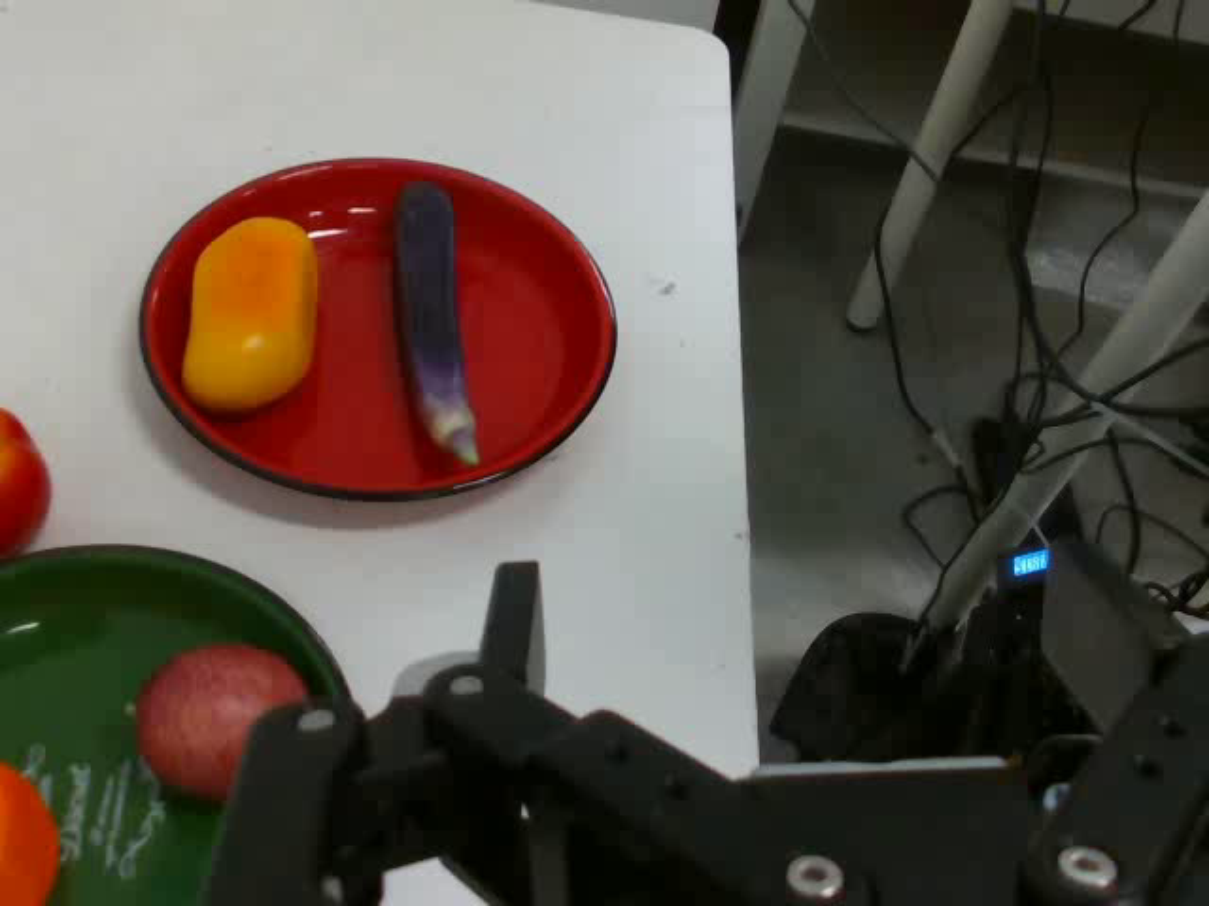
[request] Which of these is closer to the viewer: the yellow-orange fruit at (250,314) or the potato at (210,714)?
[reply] potato
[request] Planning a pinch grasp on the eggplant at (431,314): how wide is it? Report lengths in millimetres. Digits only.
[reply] 33
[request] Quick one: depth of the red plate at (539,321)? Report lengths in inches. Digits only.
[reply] 25.7
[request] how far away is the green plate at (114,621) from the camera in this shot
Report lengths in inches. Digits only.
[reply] 19.6
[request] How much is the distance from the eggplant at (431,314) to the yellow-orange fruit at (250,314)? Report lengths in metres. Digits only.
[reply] 0.090
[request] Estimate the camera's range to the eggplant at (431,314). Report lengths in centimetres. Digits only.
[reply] 59.9
